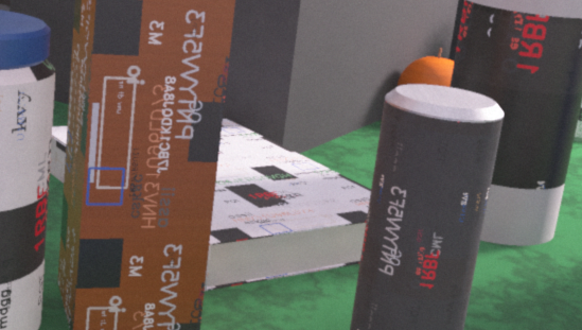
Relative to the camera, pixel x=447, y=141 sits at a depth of 41.9 cm.
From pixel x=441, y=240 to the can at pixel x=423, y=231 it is 0.9 cm.
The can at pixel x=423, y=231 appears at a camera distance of 43.1 cm.
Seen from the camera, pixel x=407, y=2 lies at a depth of 95.3 cm.
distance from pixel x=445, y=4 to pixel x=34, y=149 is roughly 73.0 cm
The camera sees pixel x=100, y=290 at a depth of 44.9 cm.
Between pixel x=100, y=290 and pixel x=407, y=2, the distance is 58.7 cm.
